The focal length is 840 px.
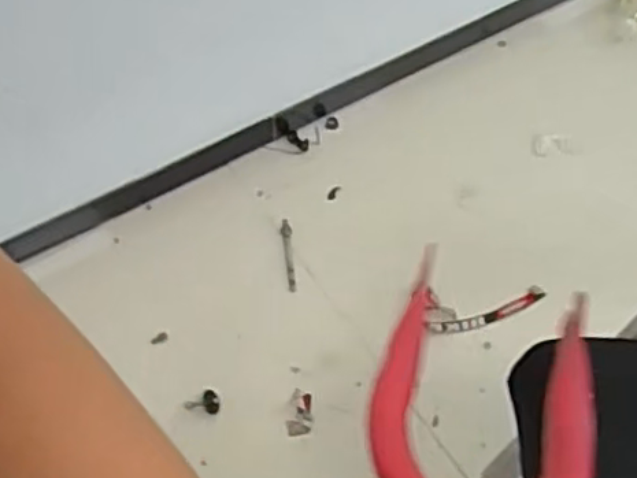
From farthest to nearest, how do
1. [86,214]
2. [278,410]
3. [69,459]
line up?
[86,214] → [278,410] → [69,459]

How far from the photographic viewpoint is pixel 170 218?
1.191 meters

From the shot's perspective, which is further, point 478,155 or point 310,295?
point 478,155

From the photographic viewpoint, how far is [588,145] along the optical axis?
1.245 meters

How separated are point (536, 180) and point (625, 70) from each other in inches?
11.66

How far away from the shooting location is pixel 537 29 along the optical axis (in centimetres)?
141.4

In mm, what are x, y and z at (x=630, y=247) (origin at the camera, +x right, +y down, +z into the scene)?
(403, 11, 1110)

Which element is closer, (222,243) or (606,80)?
(222,243)

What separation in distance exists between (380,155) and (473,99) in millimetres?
180

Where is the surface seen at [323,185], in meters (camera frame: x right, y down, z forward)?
(0.007, -0.077, 1.221)

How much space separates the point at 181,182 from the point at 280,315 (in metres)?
0.257

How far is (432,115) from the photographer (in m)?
1.293

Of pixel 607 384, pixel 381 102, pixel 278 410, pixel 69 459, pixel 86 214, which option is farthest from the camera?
pixel 381 102

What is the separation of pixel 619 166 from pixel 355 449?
57.0cm

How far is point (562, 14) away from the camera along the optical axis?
55.66 inches

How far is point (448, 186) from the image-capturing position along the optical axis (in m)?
1.221

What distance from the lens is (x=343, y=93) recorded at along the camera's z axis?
1292 mm

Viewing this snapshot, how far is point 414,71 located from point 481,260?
0.364 metres

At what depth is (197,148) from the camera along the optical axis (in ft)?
3.862

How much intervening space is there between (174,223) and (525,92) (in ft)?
1.878

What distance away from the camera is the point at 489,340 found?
1075mm

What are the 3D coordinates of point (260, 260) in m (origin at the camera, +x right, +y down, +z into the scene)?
(-0.079, 0.030, 1.147)
